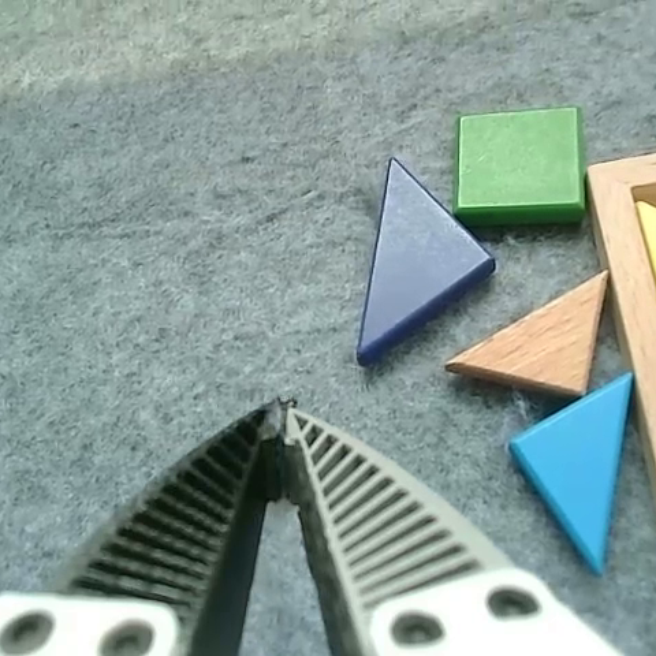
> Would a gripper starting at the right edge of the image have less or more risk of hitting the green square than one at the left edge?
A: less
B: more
B
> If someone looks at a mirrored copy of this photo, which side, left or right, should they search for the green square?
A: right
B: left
B
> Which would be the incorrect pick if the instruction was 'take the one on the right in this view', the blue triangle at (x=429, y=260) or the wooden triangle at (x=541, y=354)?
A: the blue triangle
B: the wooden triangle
A
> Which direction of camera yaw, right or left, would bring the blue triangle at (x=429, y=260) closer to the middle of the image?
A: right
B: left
A
